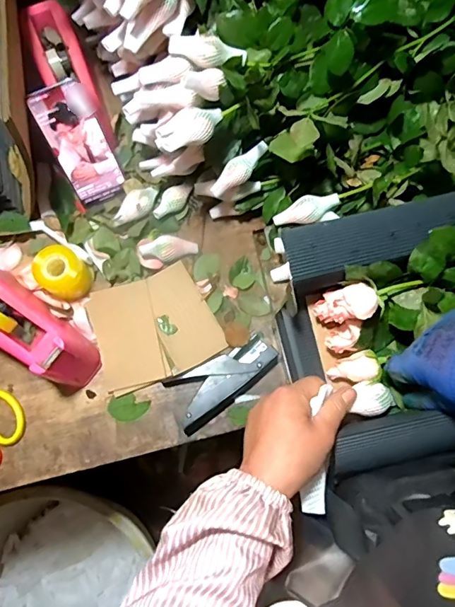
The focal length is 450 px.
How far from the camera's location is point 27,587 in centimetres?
113.3

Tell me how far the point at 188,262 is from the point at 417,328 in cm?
31.9

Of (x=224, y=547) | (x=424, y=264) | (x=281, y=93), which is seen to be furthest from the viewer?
(x=281, y=93)

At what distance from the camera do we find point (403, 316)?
18.04 inches

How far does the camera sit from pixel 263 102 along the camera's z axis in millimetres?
521

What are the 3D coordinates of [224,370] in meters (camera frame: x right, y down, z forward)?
(-0.004, 0.086, 0.577)

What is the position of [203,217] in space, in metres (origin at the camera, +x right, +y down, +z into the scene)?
(-0.035, -0.126, 0.656)

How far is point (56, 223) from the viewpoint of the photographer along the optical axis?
638mm

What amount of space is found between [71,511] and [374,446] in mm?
1034

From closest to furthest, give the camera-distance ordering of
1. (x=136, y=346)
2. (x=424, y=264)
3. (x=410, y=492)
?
1. (x=410, y=492)
2. (x=424, y=264)
3. (x=136, y=346)

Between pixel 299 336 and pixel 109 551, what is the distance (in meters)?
0.991

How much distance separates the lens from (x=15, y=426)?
577 mm

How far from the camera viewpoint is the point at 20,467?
22.38 inches

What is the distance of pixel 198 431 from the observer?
582 mm

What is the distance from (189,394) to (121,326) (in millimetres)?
131

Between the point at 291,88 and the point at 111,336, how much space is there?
0.390 metres

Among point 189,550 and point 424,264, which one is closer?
point 189,550

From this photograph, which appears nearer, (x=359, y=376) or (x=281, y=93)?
(x=359, y=376)

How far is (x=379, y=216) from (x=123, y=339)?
35.9 centimetres

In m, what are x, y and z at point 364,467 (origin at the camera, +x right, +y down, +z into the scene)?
(0.134, 0.159, 0.434)

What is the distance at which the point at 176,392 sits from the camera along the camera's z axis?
1.942 feet

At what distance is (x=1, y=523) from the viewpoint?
1.166 meters

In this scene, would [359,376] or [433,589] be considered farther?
[359,376]
